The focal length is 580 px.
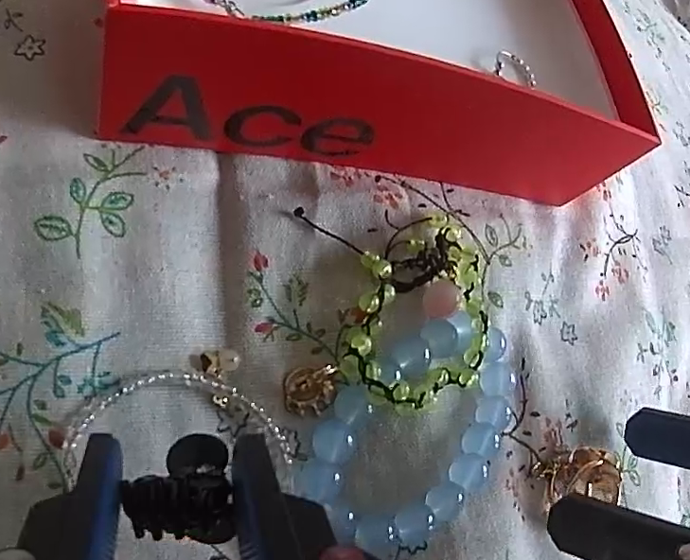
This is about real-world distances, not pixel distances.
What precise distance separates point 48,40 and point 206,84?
64mm

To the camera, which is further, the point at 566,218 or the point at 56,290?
the point at 566,218

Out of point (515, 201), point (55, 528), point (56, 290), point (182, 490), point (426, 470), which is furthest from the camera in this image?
point (515, 201)

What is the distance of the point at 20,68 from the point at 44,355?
89 millimetres

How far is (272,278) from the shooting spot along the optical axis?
0.17 m

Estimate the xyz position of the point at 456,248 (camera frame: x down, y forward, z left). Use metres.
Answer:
(-0.010, 0.184, -0.036)

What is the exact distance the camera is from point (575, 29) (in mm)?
205

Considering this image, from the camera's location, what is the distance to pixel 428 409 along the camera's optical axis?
16.9cm

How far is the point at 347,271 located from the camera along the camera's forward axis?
6.85 inches

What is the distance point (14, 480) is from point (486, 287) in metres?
0.15

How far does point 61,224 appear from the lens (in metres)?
0.14

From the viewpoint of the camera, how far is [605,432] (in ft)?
0.68

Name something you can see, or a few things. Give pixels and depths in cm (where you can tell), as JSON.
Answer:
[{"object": "blue bead bracelet", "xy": [415, 517]}, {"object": "yellow-green bead bracelet", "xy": [425, 375]}, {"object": "gold charm", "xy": [308, 387], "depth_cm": 16.0}, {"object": "clear bead bracelet", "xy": [102, 397]}]

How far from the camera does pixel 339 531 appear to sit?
146 mm

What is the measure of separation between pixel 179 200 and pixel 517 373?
12.4cm

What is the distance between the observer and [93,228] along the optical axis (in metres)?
0.14

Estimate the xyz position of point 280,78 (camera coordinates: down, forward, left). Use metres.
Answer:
(-0.050, 0.139, 0.014)

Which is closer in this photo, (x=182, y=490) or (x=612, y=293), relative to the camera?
(x=182, y=490)
